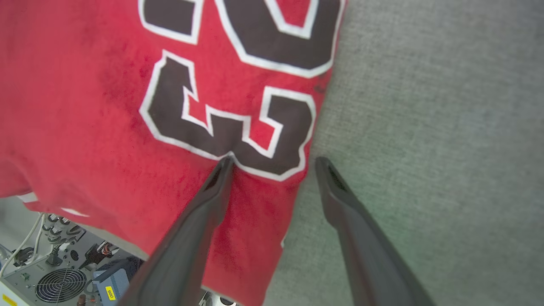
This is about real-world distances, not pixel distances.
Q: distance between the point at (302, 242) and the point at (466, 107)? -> The distance of the point at (302, 242) from the point at (466, 107) is about 9.6 cm.
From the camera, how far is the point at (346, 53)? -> The point at (346, 53) lies at roughly 8.9 cm from the camera.
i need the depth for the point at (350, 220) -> The point at (350, 220) is at a depth of 7.4 cm.
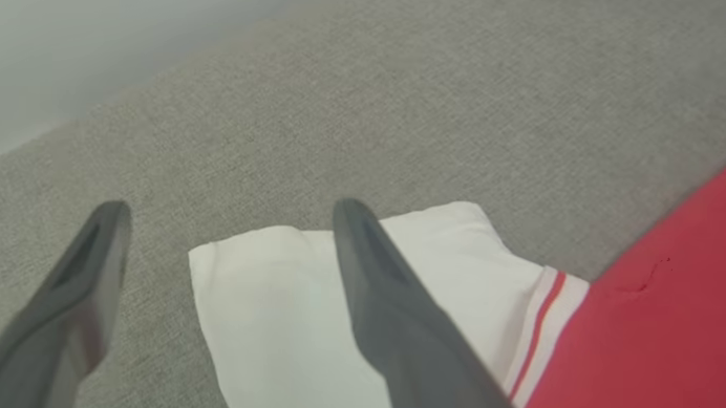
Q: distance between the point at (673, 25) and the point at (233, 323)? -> The distance of the point at (673, 25) from the point at (233, 323) is about 31.5 cm.
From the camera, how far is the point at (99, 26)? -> The point at (99, 26) lies at roughly 40.7 cm from the camera.
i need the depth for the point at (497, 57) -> The point at (497, 57) is at a depth of 31.8 cm.
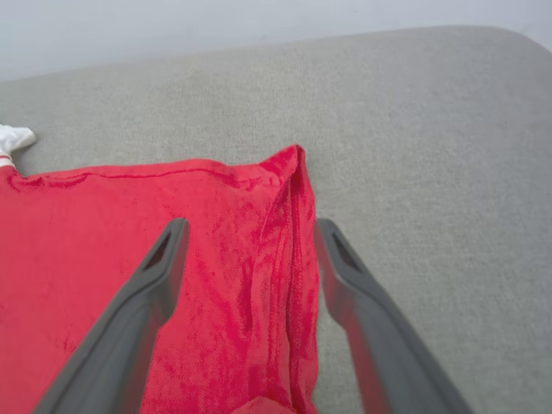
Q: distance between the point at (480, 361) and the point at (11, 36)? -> The distance of the point at (480, 361) from the point at (11, 36) is about 79.7 cm.
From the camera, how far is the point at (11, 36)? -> The point at (11, 36) lies at roughly 52.8 cm from the camera.
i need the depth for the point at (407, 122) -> The point at (407, 122) is at a depth of 28.7 cm.
